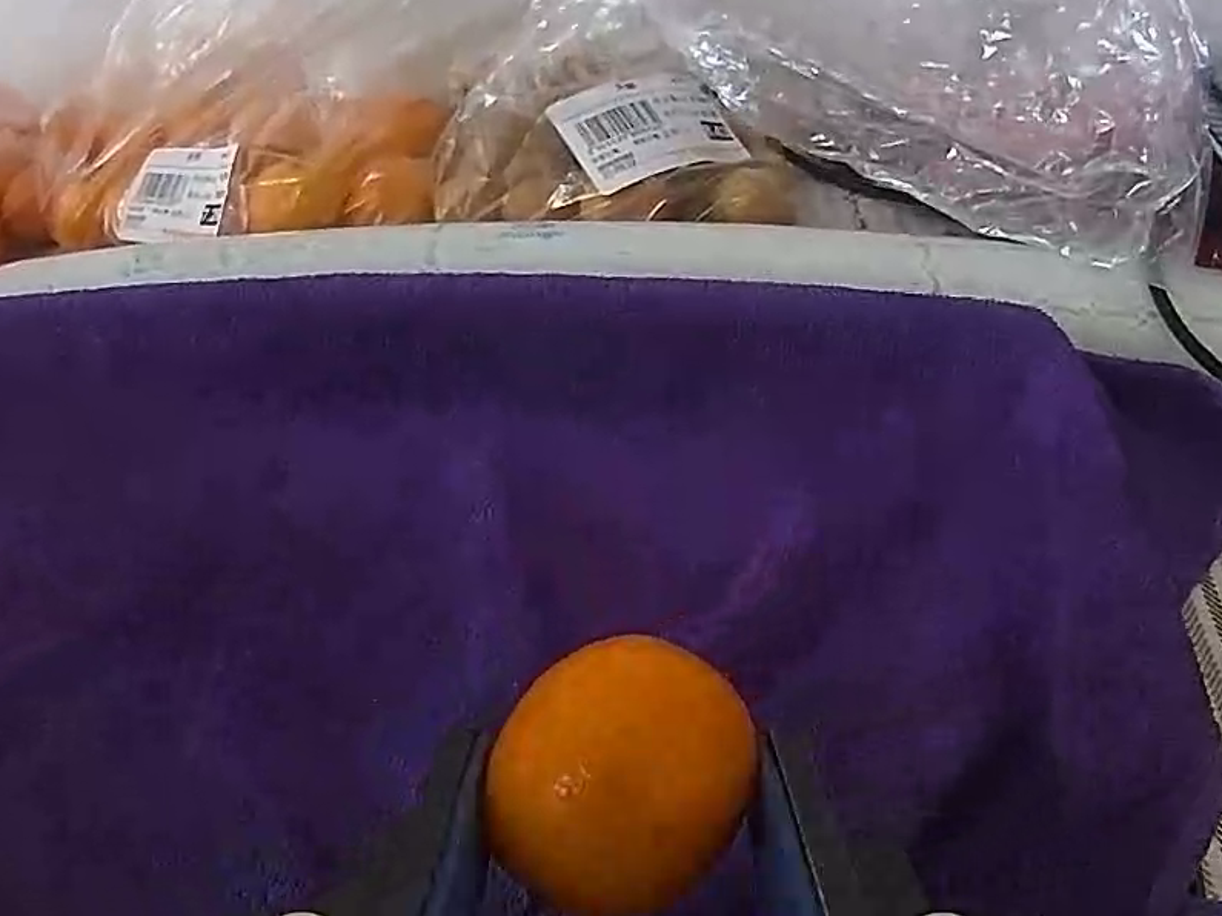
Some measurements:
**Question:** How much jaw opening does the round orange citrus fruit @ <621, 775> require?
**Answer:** 3.0 cm

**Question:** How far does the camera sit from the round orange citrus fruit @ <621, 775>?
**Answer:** 10.2 cm

